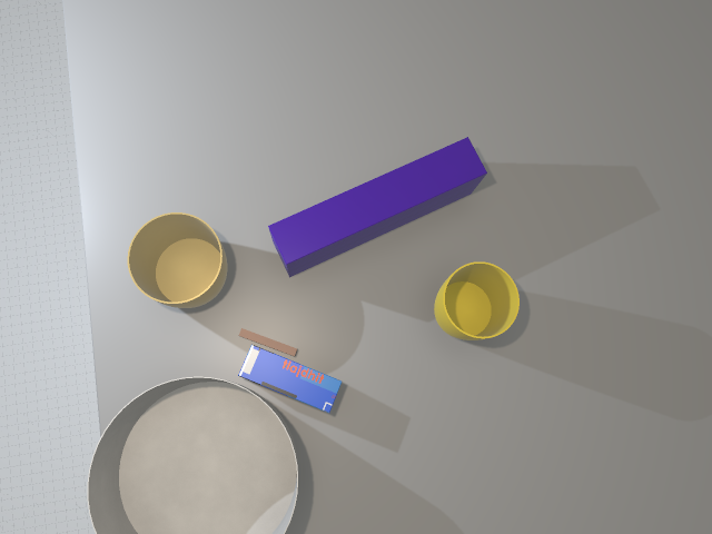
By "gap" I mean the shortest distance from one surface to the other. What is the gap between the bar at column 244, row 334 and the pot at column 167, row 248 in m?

about 0.05 meters

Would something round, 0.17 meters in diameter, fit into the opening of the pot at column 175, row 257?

no

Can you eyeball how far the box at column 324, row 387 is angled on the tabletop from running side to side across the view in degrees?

about 22 degrees

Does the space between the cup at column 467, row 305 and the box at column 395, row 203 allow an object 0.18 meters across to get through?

no

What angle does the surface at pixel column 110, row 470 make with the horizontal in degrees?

about 87 degrees

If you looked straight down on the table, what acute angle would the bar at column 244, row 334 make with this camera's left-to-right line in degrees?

about 20 degrees

